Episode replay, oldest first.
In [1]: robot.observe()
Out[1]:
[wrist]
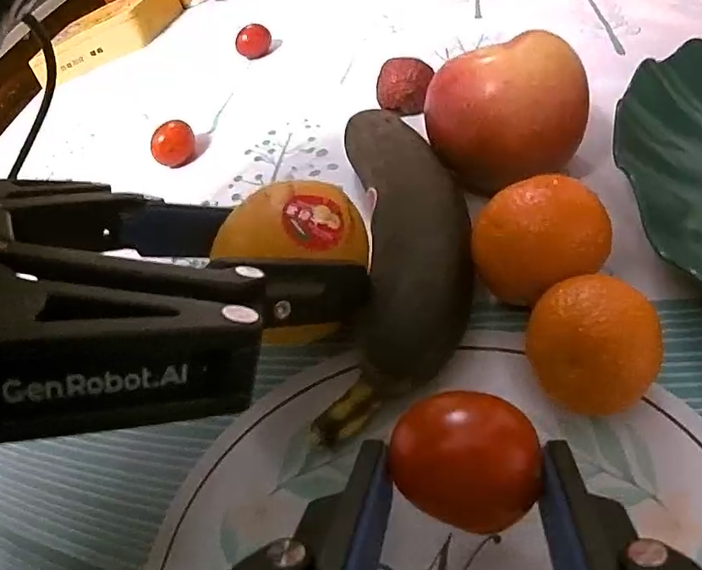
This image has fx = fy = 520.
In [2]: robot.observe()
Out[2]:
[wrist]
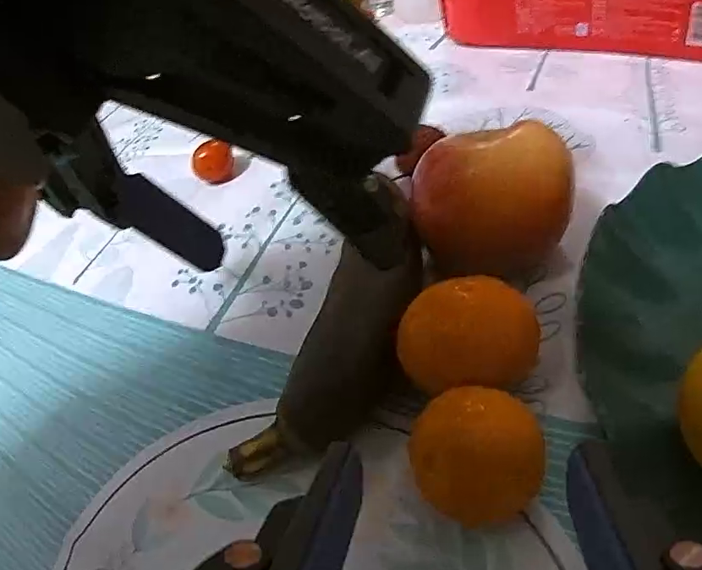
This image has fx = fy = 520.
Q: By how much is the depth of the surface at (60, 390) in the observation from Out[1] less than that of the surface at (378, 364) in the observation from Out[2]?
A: 9.5 centimeters
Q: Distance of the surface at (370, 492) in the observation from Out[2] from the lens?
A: approx. 15.9 centimeters
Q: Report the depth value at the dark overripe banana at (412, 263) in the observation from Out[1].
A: approx. 16.0 centimeters
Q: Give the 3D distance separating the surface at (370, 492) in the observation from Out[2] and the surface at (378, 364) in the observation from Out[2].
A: approx. 4.2 centimeters
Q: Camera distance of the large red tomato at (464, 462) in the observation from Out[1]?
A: approx. 9.7 centimeters
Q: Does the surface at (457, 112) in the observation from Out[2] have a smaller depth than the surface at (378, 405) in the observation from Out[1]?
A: no
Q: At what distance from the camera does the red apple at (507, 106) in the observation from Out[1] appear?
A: approx. 16.8 centimeters
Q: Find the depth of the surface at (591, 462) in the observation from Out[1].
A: approx. 13.2 centimeters
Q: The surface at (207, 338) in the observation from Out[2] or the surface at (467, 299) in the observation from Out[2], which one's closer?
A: the surface at (467, 299) in the observation from Out[2]
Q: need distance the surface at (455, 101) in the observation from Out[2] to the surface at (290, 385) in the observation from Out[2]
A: approx. 24.2 centimeters
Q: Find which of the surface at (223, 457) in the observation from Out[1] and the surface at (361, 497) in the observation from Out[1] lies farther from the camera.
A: the surface at (223, 457) in the observation from Out[1]
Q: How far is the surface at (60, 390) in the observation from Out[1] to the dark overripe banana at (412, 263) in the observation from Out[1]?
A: approx. 11.2 centimeters
